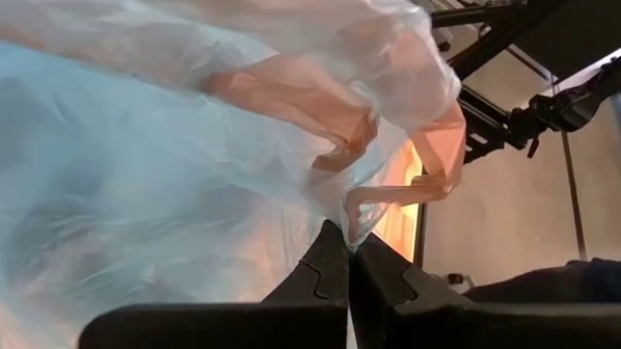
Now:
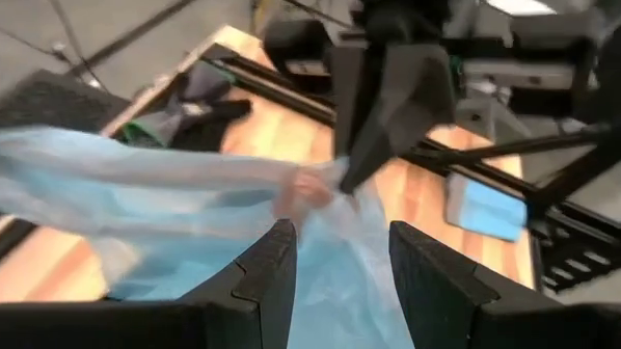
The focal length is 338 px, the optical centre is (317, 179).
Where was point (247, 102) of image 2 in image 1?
out of view
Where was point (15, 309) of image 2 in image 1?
on the gripper
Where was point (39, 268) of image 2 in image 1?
out of view
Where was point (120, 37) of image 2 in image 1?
out of view
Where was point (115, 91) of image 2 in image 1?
out of view
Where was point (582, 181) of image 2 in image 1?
[480, 62]
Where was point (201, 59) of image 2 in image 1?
out of view
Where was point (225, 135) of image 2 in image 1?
out of view
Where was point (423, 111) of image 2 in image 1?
moved
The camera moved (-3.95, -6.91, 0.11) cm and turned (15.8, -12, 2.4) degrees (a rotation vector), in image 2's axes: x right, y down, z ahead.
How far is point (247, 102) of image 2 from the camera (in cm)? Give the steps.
Match in image 1: out of view, so can't triangulate
Depth by eye ≈ 64.2 cm
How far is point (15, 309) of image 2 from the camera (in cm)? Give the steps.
Match in image 1: it moves with the camera, so can't triangulate
Depth by eye ≈ 3.4 cm
